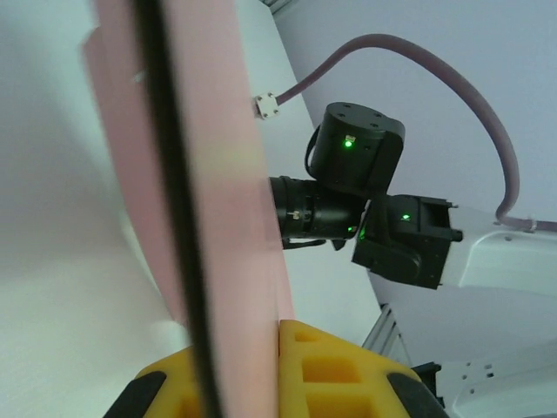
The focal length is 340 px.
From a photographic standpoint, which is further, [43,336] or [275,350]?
[43,336]

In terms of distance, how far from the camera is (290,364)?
0.219 ft

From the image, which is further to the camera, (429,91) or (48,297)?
(429,91)

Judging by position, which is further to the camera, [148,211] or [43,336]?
[148,211]

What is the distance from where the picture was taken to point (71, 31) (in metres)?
0.320

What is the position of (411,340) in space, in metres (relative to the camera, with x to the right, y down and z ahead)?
(0.298, 0.288, 0.747)

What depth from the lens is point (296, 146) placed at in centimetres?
63.7

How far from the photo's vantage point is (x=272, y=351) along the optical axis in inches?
2.80

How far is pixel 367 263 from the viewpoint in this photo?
1.004 feet

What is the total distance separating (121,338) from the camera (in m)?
0.266

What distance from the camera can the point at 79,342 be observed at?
0.241 meters

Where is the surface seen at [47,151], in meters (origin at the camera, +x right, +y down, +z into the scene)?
(-0.180, -0.046, 0.266)

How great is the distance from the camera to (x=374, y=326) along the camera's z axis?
0.667 m

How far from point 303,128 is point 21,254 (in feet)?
1.803

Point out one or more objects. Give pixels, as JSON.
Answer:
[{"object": "paper box", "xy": [236, 218]}]

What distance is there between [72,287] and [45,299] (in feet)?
0.062

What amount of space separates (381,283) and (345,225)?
1.689ft

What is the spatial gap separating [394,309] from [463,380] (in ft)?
1.163
